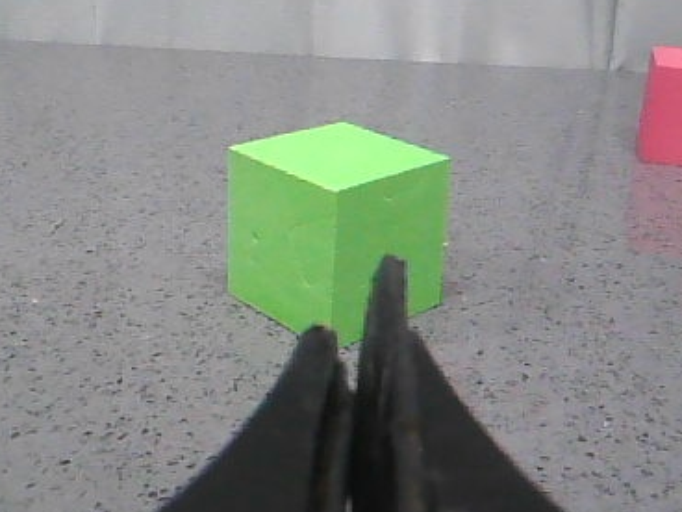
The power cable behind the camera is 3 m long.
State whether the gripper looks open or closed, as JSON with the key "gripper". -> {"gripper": "closed"}
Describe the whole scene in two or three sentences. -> A bright green cube sits on a dark grey speckled surface, with dark gripper fingers in front of it. Part of a red block is visible at the right edge, and a pale sheet or wall runs along the back.
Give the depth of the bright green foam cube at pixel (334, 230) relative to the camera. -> 30.7 centimeters.
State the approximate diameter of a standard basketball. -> A standard basketball is about 24 cm in diameter.
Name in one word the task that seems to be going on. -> Grasping
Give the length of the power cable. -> The power cable is 3 m long.
